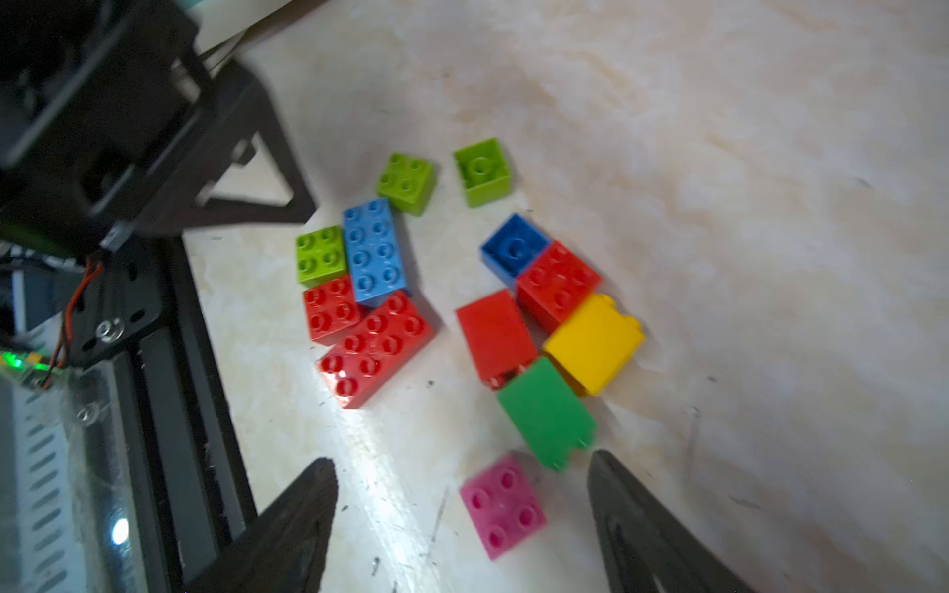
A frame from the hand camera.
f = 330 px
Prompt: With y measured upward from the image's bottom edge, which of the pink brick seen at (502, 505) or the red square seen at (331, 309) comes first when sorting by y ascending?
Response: the pink brick

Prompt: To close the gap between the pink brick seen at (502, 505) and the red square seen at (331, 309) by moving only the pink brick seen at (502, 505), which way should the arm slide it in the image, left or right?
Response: left

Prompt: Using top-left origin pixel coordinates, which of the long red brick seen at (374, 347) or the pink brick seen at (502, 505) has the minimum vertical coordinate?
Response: the long red brick

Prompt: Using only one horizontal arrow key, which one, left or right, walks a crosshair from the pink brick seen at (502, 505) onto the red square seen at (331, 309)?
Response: left

